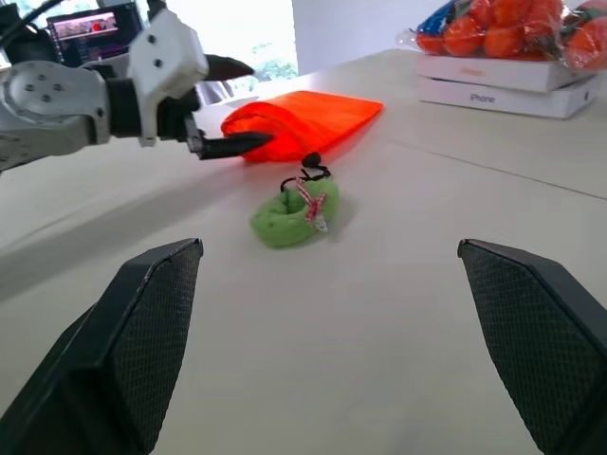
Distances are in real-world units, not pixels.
the spot at pixel (x=145, y=95) / the spot at pixel (x=328, y=140) distance: 18.8 cm
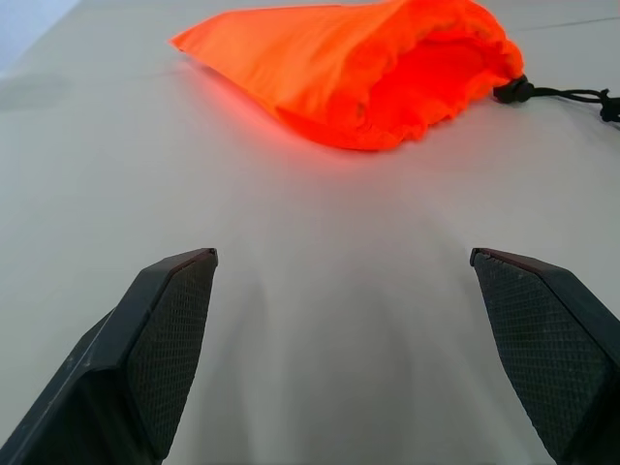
the spot at pixel (x=528, y=86) / the spot at pixel (x=587, y=325) distance: 18.7 cm
